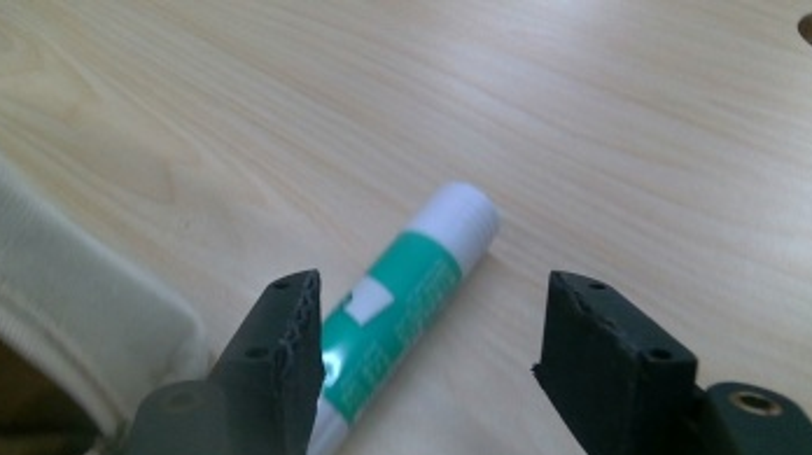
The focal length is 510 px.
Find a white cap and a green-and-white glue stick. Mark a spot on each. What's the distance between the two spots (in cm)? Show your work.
White cap: at (456, 218), depth ≈ 15.9 cm
Green-and-white glue stick: at (383, 313), depth ≈ 14.1 cm
Gap in the image plane ≈ 3.6 cm
Depth gap = 15.9 - 14.1 = 1.8 cm
Total distance = √(gap in the image plane² + depth gap²) = √(3.6² + 1.8²) = 4.0 cm
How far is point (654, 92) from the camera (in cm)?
23.1
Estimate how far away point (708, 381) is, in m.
0.152
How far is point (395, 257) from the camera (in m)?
0.152
